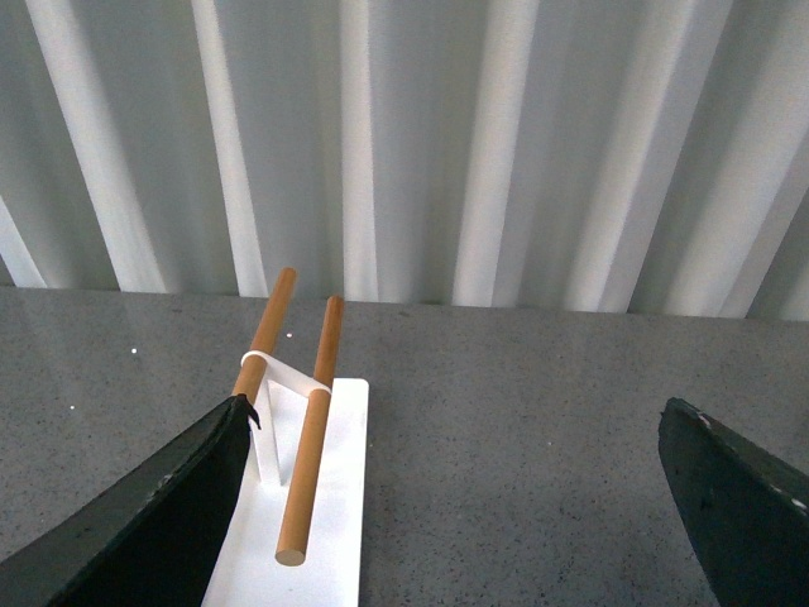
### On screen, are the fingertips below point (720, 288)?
yes

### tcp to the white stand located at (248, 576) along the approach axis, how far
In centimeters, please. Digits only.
12.5

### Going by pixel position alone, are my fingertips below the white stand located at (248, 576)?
no

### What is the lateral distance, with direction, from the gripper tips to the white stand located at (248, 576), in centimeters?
left 11.3

